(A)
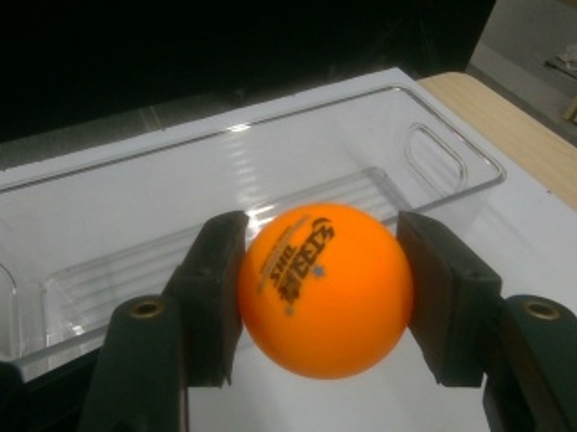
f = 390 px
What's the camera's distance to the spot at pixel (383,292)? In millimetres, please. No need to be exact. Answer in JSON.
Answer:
{"value_mm": 76}
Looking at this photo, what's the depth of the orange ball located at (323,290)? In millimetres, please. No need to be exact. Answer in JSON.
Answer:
{"value_mm": 74}
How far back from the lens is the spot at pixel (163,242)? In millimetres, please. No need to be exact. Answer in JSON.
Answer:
{"value_mm": 259}
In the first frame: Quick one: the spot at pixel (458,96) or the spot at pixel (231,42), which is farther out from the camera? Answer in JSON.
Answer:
{"value": "spot at pixel (231,42)"}
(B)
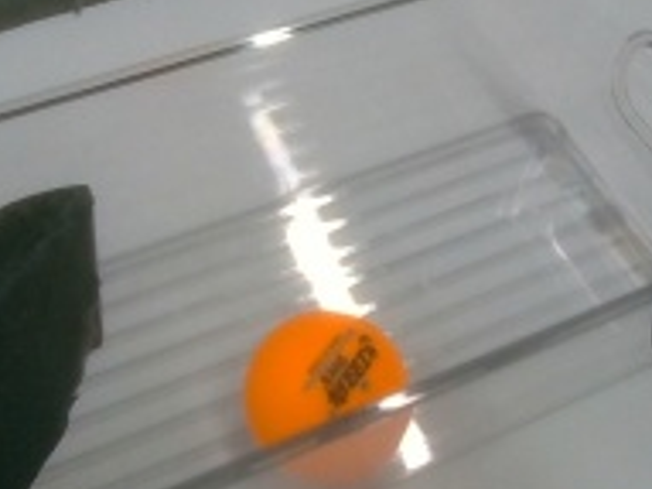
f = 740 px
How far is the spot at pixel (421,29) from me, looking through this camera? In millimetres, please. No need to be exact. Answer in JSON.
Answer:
{"value_mm": 203}
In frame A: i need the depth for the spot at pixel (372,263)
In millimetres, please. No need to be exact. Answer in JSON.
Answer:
{"value_mm": 77}
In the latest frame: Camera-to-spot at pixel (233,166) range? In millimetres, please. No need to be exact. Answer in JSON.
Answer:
{"value_mm": 220}
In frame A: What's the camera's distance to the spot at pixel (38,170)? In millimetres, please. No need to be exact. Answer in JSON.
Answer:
{"value_mm": 300}
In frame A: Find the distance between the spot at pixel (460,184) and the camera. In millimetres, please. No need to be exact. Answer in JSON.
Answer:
{"value_mm": 237}
